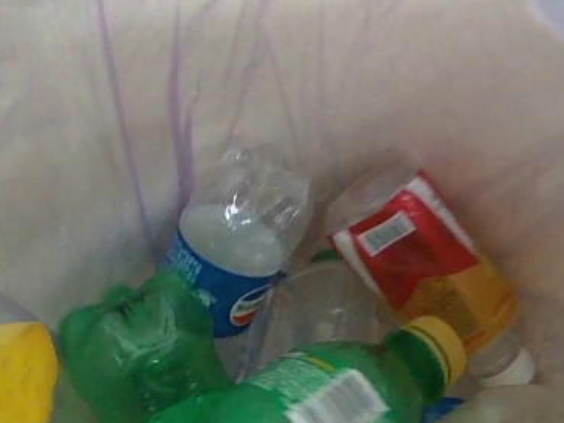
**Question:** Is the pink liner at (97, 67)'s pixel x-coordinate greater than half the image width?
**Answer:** no

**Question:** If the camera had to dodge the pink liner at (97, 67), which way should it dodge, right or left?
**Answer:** right

